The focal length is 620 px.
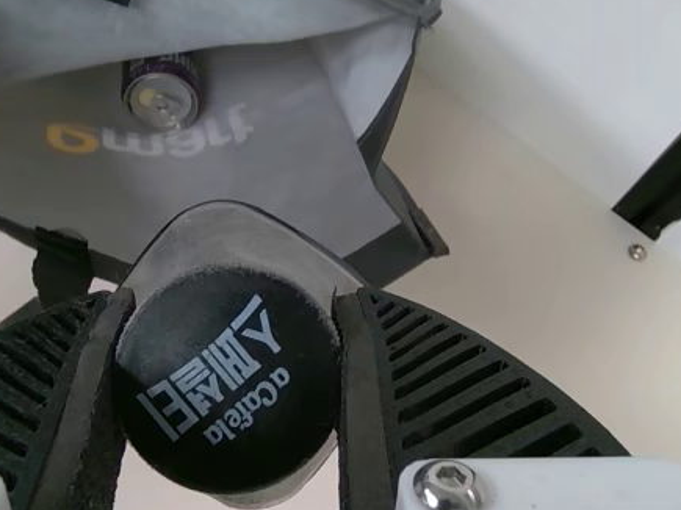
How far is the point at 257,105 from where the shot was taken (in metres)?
0.458

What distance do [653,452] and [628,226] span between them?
177mm

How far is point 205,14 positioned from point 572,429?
271 mm

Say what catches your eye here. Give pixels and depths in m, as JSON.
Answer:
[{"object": "can", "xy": [163, 93], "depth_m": 0.438}, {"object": "black cap", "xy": [227, 382], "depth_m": 0.097}]

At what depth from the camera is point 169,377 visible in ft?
0.315

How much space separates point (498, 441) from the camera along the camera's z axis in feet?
0.260

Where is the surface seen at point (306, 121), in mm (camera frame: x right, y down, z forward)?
(-25, -93, 431)

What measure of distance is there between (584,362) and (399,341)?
0.398m

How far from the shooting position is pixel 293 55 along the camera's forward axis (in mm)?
480

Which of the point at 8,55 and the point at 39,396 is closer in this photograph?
the point at 39,396

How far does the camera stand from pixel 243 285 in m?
0.096

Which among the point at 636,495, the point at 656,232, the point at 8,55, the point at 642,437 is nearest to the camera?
the point at 636,495

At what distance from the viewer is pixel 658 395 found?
45.0 cm

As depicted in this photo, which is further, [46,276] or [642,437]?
[642,437]

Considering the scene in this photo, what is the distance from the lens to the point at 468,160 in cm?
52.8

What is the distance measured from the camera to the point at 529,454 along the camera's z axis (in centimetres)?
7.8

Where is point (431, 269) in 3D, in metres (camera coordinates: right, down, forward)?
(0.068, 0.011, 0.479)
